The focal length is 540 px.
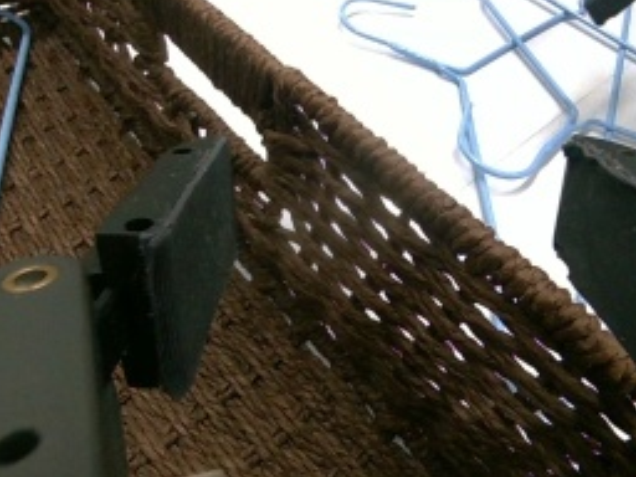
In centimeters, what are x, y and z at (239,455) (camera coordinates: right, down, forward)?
(-2.8, 8.0, 20.5)

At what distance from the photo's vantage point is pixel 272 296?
24.2cm

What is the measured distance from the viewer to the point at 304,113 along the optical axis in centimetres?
16.2

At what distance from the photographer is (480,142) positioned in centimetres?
31.5

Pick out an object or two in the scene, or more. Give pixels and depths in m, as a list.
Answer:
- basket wall (383, 232): 0.158 m

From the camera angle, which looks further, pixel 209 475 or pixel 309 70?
pixel 309 70

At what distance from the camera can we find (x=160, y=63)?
23.7 centimetres

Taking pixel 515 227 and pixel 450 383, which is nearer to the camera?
pixel 450 383

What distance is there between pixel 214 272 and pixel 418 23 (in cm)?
33.6

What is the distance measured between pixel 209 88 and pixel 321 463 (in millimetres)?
219

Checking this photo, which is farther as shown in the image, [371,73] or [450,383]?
[371,73]

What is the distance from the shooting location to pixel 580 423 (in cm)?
12.7

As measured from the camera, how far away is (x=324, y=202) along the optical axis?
17.6 centimetres

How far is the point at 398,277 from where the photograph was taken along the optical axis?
0.16m

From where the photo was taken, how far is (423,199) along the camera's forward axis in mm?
138

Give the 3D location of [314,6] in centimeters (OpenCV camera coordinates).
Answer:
(-0.2, -16.7, 38.3)

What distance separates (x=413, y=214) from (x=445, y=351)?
0.143ft

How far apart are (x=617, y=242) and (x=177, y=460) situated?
0.565 feet
